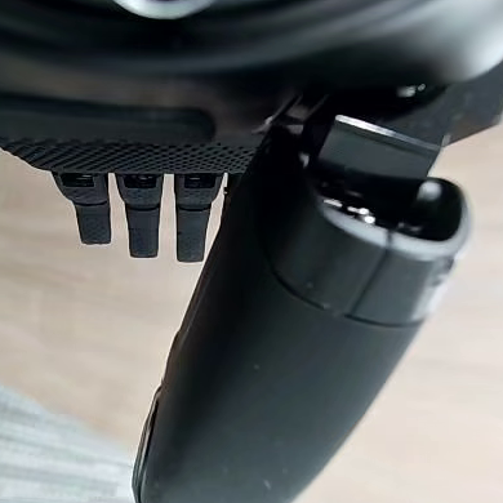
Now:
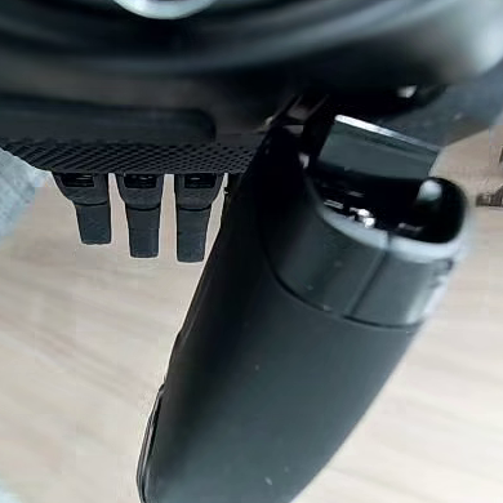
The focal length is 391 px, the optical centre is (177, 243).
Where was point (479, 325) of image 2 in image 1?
hidden
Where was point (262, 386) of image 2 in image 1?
on the gripper
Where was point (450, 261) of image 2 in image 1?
on the gripper
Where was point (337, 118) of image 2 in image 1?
on the gripper
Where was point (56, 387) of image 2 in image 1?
[30, 307]
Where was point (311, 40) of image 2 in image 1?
on the gripper
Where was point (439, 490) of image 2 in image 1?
hidden
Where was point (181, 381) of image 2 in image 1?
on the gripper
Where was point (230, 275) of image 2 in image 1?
on the gripper
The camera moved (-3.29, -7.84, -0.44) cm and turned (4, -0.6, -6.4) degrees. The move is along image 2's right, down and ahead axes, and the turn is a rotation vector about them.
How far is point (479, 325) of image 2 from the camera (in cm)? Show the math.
Match in image 1: hidden, so can't triangulate
Depth ≈ 27.9 cm
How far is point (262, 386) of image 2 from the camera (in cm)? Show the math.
Match in image 1: it moves with the camera, so can't triangulate
Depth ≈ 6.1 cm
